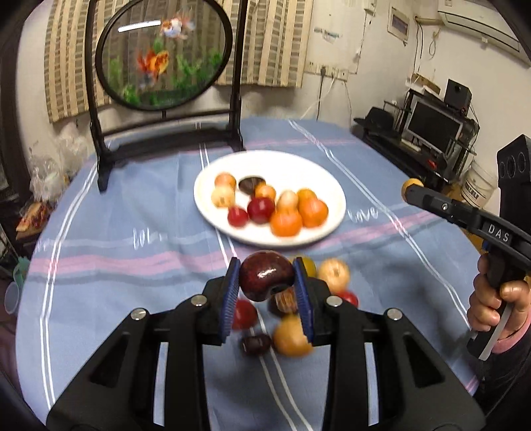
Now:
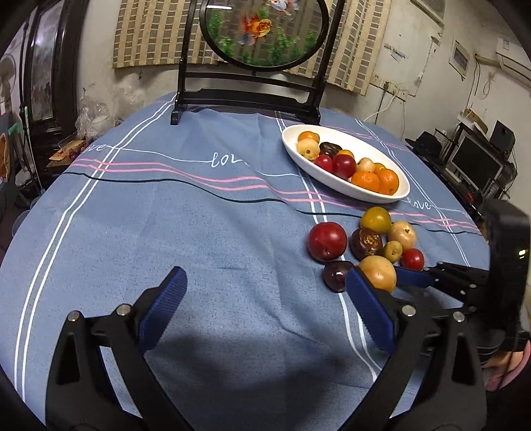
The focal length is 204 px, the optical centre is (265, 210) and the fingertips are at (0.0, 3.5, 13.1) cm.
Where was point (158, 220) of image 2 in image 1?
[102, 316]
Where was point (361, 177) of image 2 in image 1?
[279, 221]
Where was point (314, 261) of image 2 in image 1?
[232, 332]
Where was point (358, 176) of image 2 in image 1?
[276, 220]
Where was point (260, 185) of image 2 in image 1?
[174, 263]
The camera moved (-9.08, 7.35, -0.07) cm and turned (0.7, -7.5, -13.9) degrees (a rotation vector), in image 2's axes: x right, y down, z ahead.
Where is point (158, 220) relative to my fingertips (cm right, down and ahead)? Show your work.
Match in image 1: (102, 316)
Lens distortion: too large to triangulate
Depth ~ 18.5 cm
Right of the camera ~ -10.8 cm
Down from the camera ~ 1.0 cm
From the fingertips = (right, down, depth) - fingertips = (-10.8, 1.0, 18.5) - (0.0, 3.5, 13.1) = (-10.8, -2.5, 5.4) cm
Is that point where the fingertips would close? no
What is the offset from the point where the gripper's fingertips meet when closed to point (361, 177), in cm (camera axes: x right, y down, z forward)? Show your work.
Match in image 1: (279, 221)
Lens distortion: too large to triangulate
Depth ~ 26.8 cm
Right of the camera ~ 13.9 cm
Down from the camera ~ -4.8 cm
From the fingertips = (right, down, depth) - fingertips = (13.9, -4.8, 26.8) - (0.0, 3.5, 13.1) = (13.9, -8.3, 13.7) cm
Is that point where the fingertips would close? no
